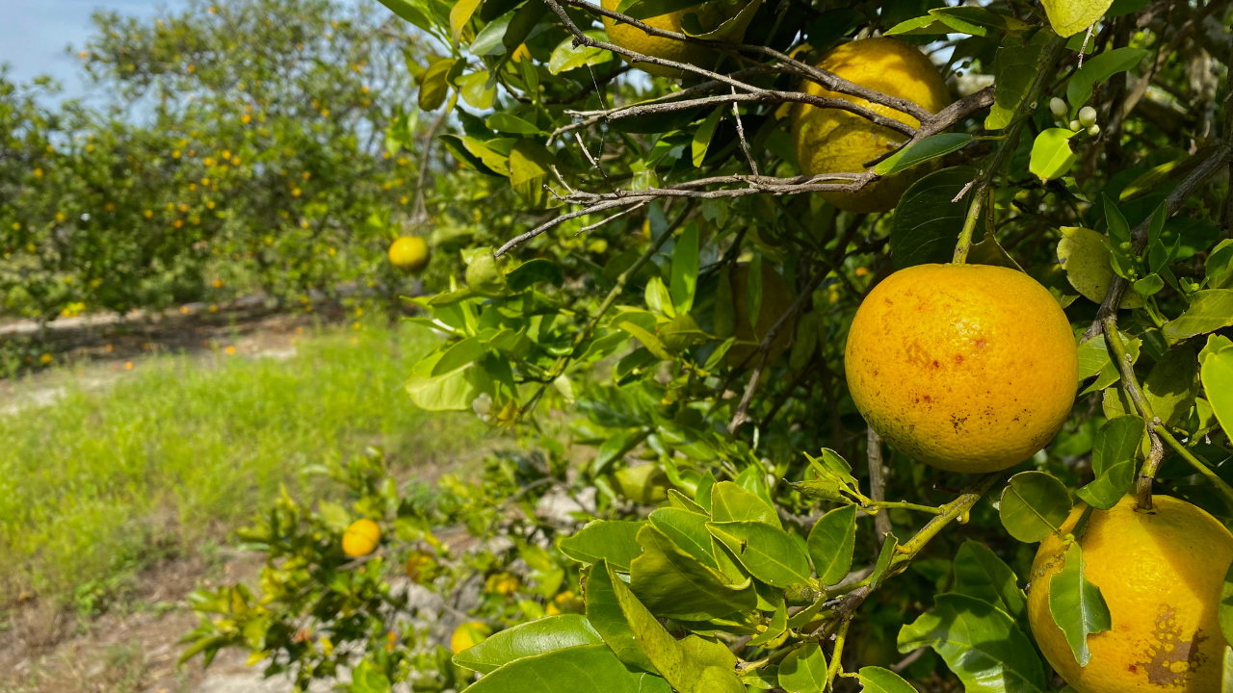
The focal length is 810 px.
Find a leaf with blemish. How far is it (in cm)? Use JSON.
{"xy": [1077, 604], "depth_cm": 26.2}
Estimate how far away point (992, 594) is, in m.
0.34
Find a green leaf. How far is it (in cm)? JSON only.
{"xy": [528, 641], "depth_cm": 27.7}
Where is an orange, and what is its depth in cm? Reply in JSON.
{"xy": [963, 364], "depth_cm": 27.5}
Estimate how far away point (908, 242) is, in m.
0.34
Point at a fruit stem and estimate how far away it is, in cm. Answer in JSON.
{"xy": [1007, 147], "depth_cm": 30.8}
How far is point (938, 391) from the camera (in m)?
0.28
